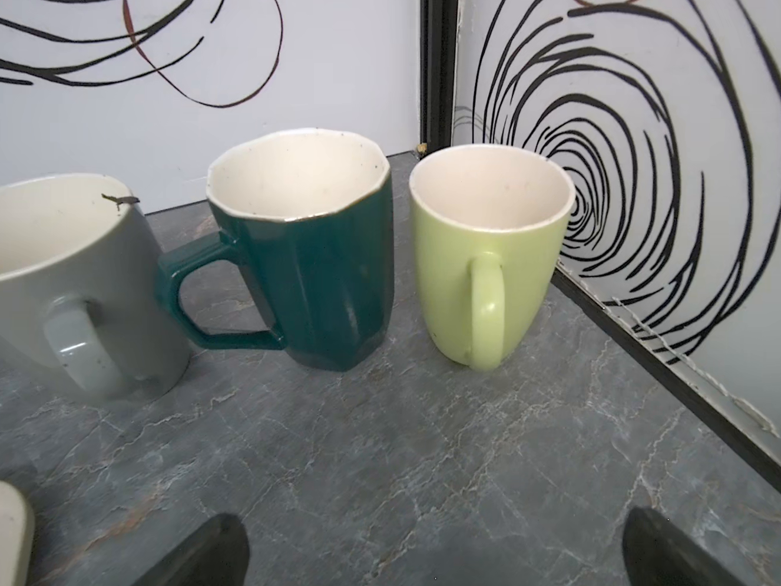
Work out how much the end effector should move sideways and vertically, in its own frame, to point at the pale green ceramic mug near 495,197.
0.034 meters right, 0.036 meters up
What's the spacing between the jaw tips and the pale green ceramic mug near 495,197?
0.183 meters
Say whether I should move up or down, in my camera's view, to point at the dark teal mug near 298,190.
up
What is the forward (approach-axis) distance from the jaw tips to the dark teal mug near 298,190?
0.160 meters
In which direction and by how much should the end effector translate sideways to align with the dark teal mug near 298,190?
0.077 meters left
